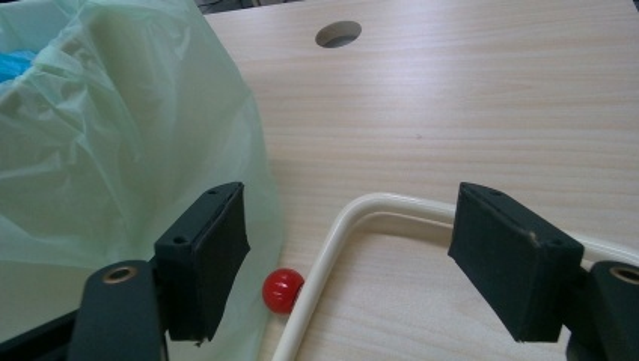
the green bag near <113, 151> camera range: 5.5 inches
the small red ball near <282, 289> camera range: 7.0 inches
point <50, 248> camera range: 4.8 inches
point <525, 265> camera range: 2.8 inches
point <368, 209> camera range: 8.1 inches
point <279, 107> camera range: 11.8 inches
